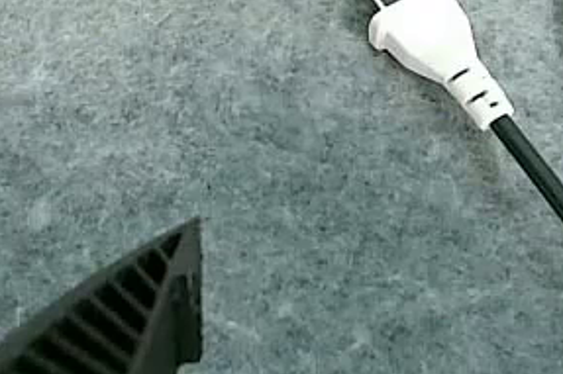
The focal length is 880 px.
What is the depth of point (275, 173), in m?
0.215
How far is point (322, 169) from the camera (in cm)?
21.6
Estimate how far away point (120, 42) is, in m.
0.228
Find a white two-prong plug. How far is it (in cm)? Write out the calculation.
Position in the image: (424, 30)
Edges: (399, 62), (472, 27)
Apparent size = √((472 - 399)² + (62 - 27)²) = 81 px
True size ≈ 1.9 cm
Depth = focal length × true size / apparent size = 880 × 1.9 / 81 = 20.6 cm
